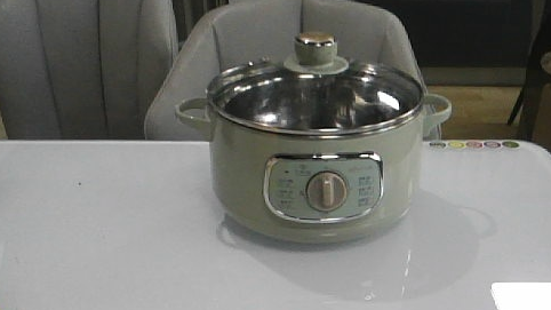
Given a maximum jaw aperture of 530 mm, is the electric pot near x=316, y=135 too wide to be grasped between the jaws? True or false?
false
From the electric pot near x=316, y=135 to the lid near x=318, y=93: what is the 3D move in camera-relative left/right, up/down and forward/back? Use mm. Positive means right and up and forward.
[+1, +54, +55]
